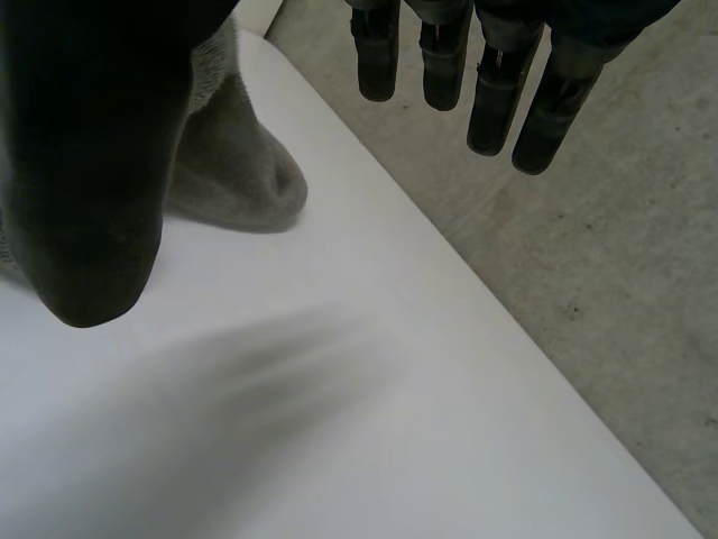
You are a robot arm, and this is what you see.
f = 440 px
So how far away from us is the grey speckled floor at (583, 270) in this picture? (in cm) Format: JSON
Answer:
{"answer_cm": 61.3}
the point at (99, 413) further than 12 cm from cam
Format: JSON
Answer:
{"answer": true}
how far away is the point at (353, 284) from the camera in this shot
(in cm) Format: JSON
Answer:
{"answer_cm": 52.1}
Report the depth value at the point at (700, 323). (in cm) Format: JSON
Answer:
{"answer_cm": 54.2}
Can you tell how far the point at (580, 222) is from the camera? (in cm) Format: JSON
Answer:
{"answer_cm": 60.9}
